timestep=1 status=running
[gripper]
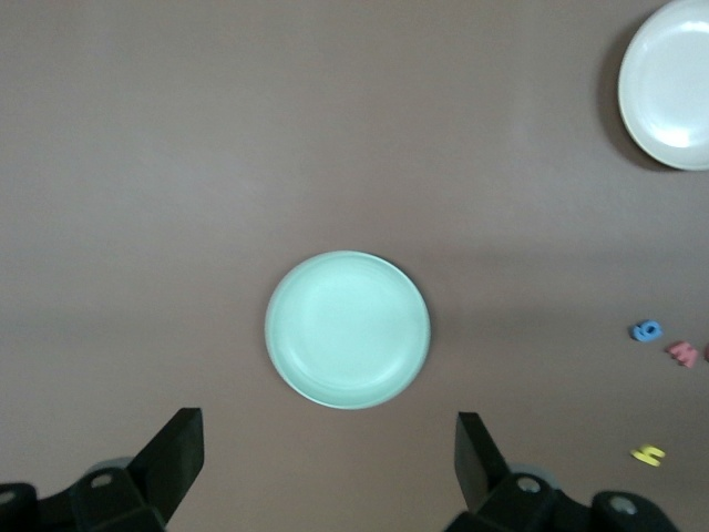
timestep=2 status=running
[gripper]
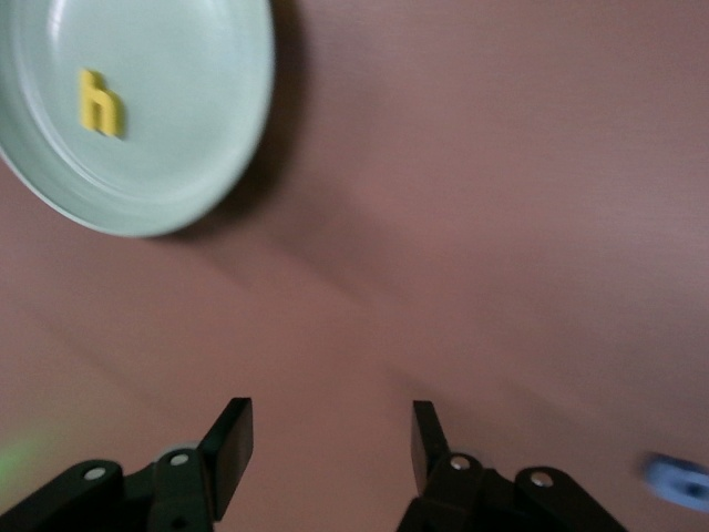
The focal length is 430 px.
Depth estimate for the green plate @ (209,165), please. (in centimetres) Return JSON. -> {"result_cm": 24.3}
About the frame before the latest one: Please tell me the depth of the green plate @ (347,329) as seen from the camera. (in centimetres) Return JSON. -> {"result_cm": 55.2}
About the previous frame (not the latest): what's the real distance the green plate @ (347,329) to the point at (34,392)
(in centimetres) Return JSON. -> {"result_cm": 42.0}
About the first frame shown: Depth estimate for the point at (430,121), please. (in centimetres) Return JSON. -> {"result_cm": 52.7}
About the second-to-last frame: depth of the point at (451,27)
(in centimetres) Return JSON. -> {"result_cm": 51.3}
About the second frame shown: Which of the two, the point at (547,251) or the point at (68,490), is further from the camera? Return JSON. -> {"result": "point at (547,251)"}
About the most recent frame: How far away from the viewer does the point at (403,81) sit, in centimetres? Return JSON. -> {"result_cm": 21.3}
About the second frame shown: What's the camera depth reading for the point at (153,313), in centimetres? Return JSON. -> {"result_cm": 29.6}
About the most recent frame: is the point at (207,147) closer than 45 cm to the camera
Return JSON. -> {"result": true}
